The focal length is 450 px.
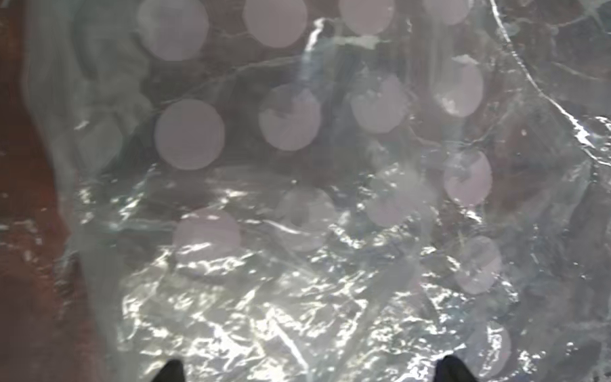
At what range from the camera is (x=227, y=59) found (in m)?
0.18

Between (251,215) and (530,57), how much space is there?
15.2 cm

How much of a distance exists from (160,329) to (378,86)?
0.13 metres

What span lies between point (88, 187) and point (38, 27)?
0.06m

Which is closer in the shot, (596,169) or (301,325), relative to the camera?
(301,325)

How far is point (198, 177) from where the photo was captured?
7.16 inches

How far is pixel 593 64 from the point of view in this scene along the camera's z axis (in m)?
0.23

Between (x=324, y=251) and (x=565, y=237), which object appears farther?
(x=565, y=237)

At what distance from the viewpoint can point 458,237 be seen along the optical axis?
0.22 m

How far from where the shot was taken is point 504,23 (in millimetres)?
209

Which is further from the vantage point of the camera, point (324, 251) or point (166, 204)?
point (324, 251)

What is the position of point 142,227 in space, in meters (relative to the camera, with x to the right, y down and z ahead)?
(-0.062, 0.012, 0.180)

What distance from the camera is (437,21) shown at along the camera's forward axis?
0.653ft

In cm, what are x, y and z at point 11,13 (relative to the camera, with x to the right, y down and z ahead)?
(-10.3, -5.9, 15.4)

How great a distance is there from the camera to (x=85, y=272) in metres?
0.18

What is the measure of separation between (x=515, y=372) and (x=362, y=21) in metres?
0.18

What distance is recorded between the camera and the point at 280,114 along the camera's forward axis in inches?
7.34

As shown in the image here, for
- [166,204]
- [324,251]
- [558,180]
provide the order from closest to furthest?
[166,204] < [324,251] < [558,180]

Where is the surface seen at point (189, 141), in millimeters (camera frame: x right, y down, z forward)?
(-46, -19, 179)

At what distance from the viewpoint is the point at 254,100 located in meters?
0.18

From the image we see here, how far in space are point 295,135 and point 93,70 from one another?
0.265ft

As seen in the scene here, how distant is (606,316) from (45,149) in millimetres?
281

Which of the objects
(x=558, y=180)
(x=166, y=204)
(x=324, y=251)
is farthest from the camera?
(x=558, y=180)
